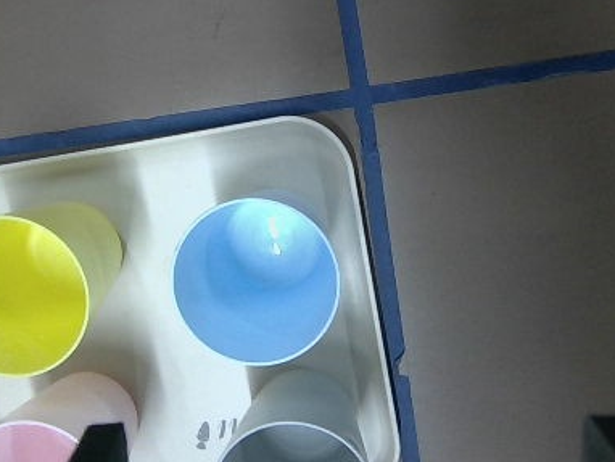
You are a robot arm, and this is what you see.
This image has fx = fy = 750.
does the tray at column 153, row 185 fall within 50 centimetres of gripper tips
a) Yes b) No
a
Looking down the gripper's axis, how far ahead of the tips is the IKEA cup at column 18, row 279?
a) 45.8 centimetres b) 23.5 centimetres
b
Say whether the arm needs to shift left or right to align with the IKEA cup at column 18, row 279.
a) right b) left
b
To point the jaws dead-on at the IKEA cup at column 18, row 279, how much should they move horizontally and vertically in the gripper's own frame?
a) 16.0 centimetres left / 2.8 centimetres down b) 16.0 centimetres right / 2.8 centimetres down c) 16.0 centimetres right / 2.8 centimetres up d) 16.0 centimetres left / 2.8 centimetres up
a
